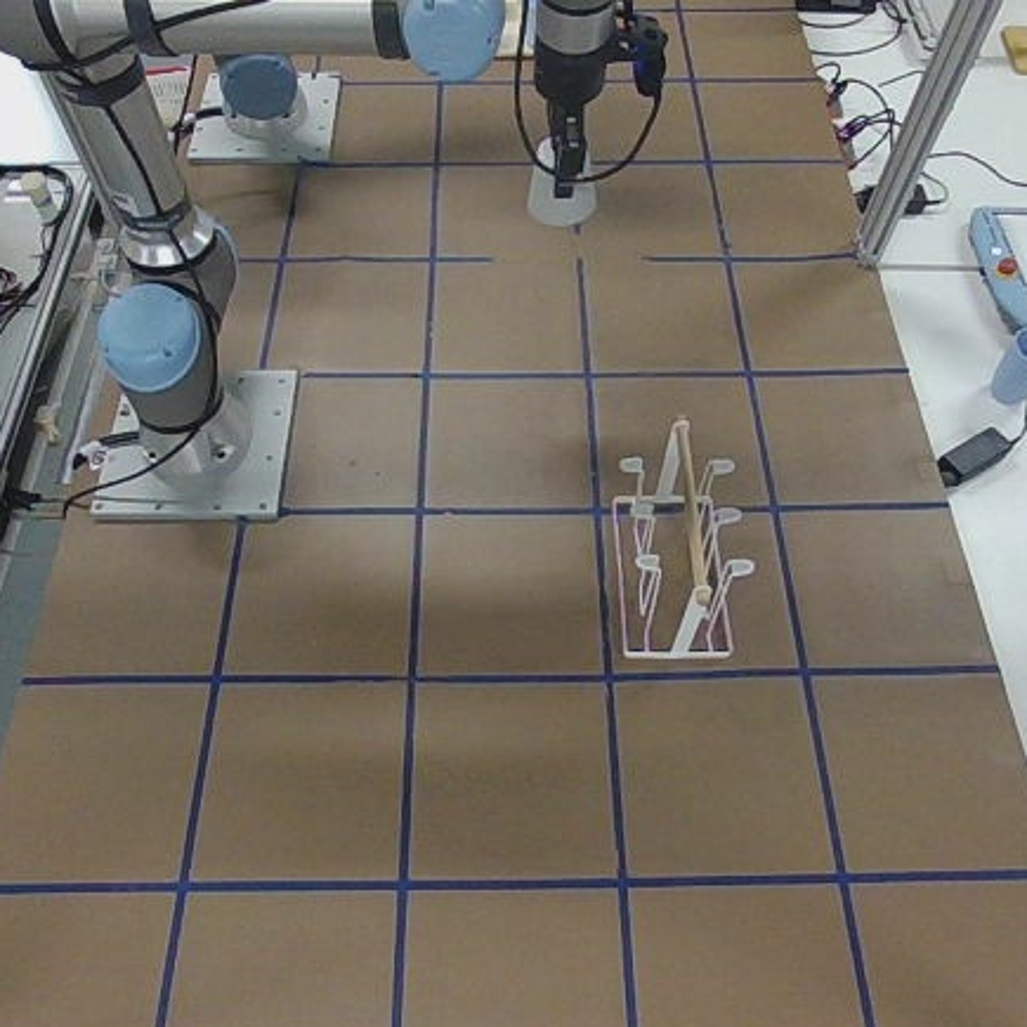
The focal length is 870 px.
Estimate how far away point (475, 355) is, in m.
1.319
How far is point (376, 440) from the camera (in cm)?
123.9
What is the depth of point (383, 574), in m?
1.135
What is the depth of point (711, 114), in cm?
161.5
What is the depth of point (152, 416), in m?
1.098
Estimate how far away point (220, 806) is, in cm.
98.8
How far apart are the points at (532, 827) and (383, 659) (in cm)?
27.1
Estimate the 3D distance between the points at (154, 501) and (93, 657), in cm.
22.5
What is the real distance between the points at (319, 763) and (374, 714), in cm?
8.4
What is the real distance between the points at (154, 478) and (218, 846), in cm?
50.7
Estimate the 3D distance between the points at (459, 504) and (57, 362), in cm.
169.3
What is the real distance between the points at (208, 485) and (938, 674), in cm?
96.8
